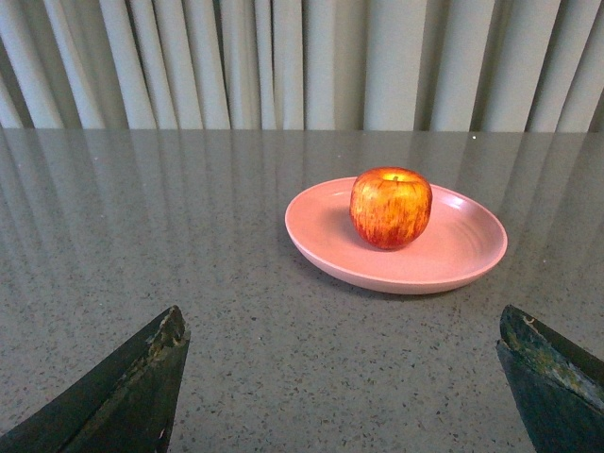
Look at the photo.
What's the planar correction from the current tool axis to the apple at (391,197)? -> The alignment correction needed for the apple at (391,197) in the gripper's own frame is 0.063 m to the right and 0.058 m down.
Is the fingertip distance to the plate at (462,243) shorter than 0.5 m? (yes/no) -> Yes
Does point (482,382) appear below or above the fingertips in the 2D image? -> Point (482,382) appears below the fingertips in the 2D image.
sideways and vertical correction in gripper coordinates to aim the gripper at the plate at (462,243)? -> Move the gripper 0.140 m to the right and 0.112 m down.
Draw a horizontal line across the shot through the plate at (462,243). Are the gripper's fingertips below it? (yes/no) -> Yes.
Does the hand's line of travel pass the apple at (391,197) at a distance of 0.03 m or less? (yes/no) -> No
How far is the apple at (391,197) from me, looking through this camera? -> Maybe 0.302 m.
